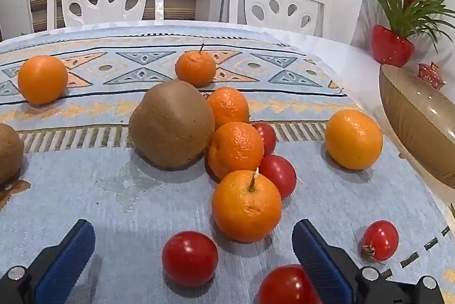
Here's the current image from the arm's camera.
Query: In a camera frame with z pointing forward, is the z-offset from the tomato seen at (288, 298) to the mandarin seen at (237, 147) negative or positive?
Result: Positive.
Query: If a cord tied at the lens exactly reached the mandarin seen at (237, 147), would it be too short for the tomato seen at (288, 298)?
Result: No.
Query: Reading the picture as a north-up map, is the mandarin seen at (237, 147) further south than the tomato seen at (288, 298)?
Result: No.
